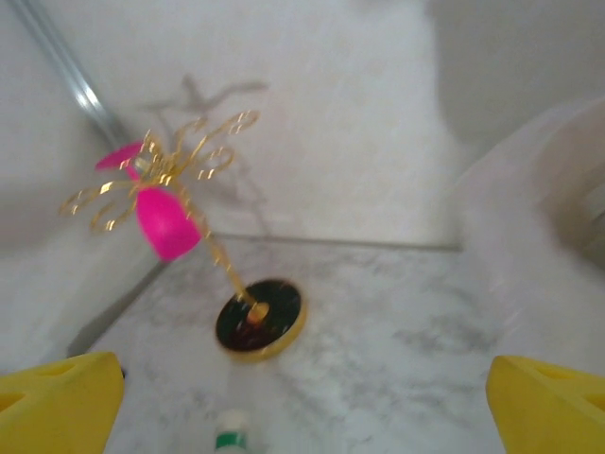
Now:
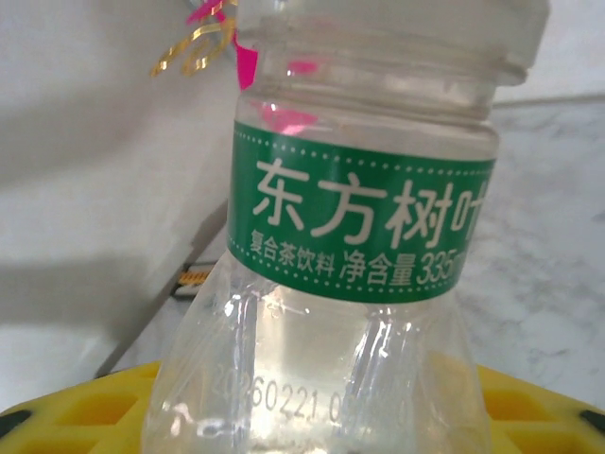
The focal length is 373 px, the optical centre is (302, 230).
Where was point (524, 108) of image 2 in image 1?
[358, 248]
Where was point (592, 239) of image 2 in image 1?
[391, 352]
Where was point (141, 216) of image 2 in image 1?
[14, 320]
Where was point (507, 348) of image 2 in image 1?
[333, 439]
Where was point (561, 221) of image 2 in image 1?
[374, 337]
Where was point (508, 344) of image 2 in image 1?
[334, 436]
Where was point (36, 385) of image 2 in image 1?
out of view
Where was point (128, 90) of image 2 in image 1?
[24, 199]
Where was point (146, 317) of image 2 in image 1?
out of view
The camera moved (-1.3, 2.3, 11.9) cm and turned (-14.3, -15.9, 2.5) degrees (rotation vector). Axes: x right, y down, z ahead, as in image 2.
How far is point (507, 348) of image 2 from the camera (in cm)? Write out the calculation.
Same point in image 1: (333, 439)
Lens distortion: small
Without the rotation = (333, 439) rotated by (14.3, 15.9, -2.5) degrees = (441, 335)
Parallax in x = 441 - 507 = -66 px
Pixels from centre = 441 - 302 = 139 px
Depth = (focal length × move right - pixels from centre × move ahead) / parallax = (373 × (-1.3) - 139 × 11.9) / (-66) = (-484.9 - 1654.1) / (-66) = -2139 / (-66) = 32.4 cm
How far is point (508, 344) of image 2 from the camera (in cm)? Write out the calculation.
Same point in image 1: (334, 436)
Lens distortion: small
Without the rotation = (334, 436) rotated by (14.3, 15.9, -2.5) degrees = (442, 332)
Parallax in x = 442 - 508 = -66 px
Pixels from centre = 442 - 302 = 140 px
Depth = (focal length × move right - pixels from centre × move ahead) / parallax = (373 × (-1.3) - 140 × 11.9) / (-66) = (-484.9 - 1666) / (-66) = -2150.9 / (-66) = 32.6 cm
